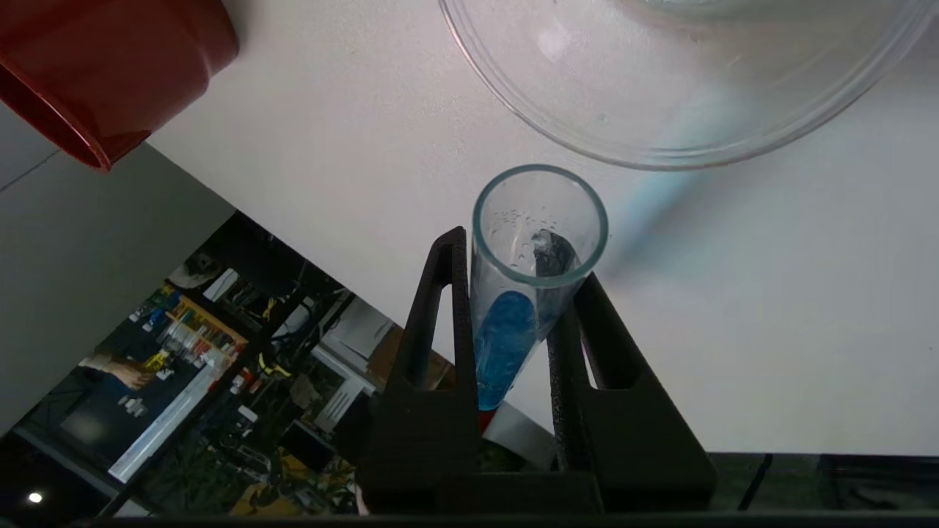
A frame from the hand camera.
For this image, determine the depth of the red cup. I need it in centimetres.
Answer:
Around 19.0 cm
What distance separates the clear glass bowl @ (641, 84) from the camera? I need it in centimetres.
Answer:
Around 13.0 cm
